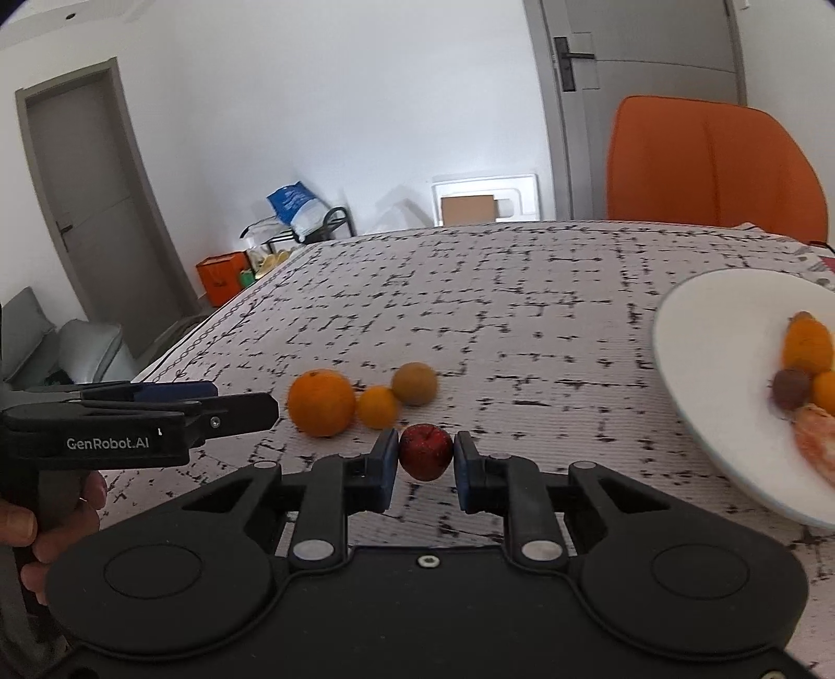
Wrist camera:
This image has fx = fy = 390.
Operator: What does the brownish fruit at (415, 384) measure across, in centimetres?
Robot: 3
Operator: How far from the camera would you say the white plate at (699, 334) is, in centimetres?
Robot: 19
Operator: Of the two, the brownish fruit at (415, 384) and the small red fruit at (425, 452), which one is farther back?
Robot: brownish fruit
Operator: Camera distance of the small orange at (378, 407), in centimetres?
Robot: 21
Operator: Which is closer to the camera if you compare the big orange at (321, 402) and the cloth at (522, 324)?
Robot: big orange
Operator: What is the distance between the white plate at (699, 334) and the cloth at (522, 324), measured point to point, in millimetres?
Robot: 121
